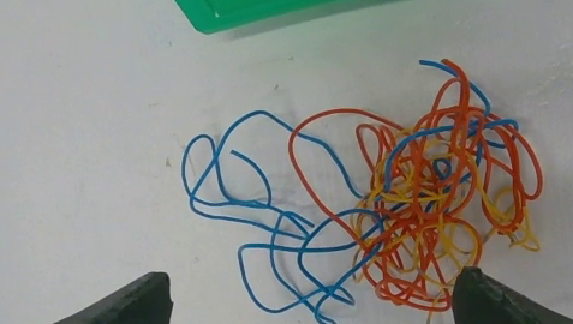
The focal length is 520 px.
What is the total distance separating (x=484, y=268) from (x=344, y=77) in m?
0.12

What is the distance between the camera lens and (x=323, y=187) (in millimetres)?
270

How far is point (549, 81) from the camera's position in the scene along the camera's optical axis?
0.22 m

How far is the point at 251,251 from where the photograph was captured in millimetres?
292

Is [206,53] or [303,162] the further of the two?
[206,53]

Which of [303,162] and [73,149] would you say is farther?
[73,149]

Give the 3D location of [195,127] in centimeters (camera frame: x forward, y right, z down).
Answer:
(30.9, -5.4, -2.0)

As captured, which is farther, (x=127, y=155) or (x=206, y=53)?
(x=127, y=155)

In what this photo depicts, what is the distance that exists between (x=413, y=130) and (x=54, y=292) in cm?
28.6

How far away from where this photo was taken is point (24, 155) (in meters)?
0.38

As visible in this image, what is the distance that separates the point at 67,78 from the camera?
360 mm

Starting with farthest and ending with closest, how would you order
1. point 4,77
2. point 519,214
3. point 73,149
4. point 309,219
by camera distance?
point 4,77 > point 73,149 > point 309,219 > point 519,214

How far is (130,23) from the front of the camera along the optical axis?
33.2 centimetres

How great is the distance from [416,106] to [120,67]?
0.630 ft

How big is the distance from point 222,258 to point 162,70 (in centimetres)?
11.9

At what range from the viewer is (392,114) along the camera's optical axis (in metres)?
0.25

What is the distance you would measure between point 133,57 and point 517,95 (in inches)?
8.90

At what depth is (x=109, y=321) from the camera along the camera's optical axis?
104 mm

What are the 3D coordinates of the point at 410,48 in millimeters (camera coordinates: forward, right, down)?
(247, 58, -54)

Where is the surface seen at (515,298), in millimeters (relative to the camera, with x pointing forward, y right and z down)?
(110, 51, 30)

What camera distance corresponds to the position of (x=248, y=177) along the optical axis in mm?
292

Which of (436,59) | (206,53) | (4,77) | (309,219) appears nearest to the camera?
(436,59)

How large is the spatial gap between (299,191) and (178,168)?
0.08m
